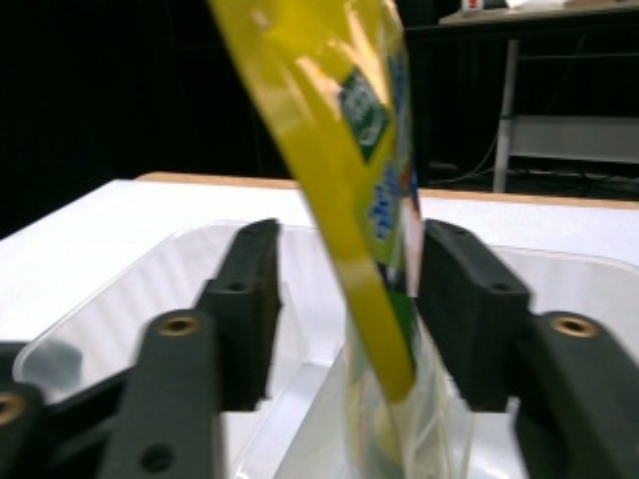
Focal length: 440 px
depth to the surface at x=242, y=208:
18.2 inches
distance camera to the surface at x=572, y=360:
2.5 inches
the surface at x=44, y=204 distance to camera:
45.4 inches
